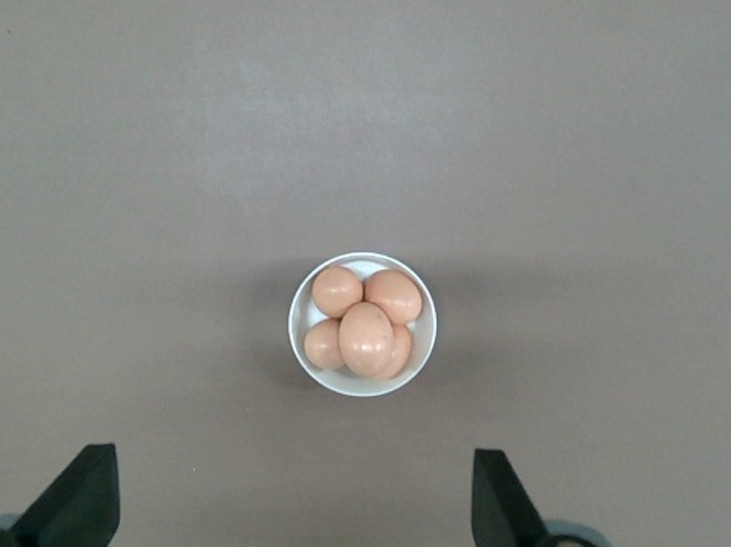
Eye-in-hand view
<question>Would the bowl at pixel column 303, row 317 be close enough for the gripper if its fingertips can move just 26 inches? Answer yes or no.</question>
<answer>yes</answer>
<question>Express, in the camera's frame, the shift needed to bring the brown egg at pixel column 390, row 287 to the location of the bowl at pixel column 303, row 317: left/right, up/down, forward/back.</question>
<answer>left 2.8 inches; down 1.0 inches; forward 0.7 inches</answer>
